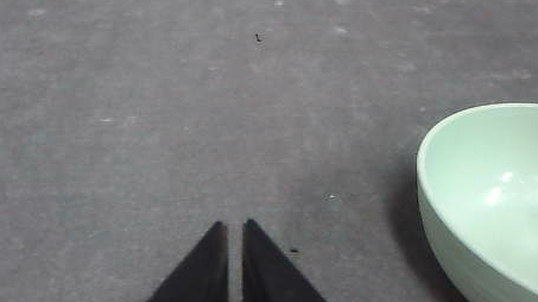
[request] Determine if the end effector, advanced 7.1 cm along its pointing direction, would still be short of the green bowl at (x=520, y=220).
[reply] Yes
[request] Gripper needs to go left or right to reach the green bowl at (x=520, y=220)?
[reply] right
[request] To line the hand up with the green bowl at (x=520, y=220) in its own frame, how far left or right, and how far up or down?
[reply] 14.9 cm right / 8.5 cm down
